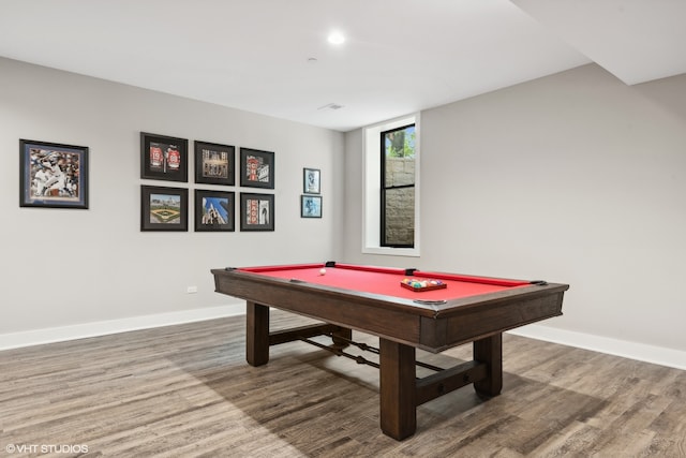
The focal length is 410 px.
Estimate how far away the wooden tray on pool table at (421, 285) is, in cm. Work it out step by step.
Edges: (400, 284), (446, 286)
True size ≈ 27.9 cm
Size in the image = √((446 − 400)² + (286 − 284)²) = 46 px
Depth = focal length × true size ÷ size in the image = 410 × 27.9 ÷ 46 = 248.7 cm
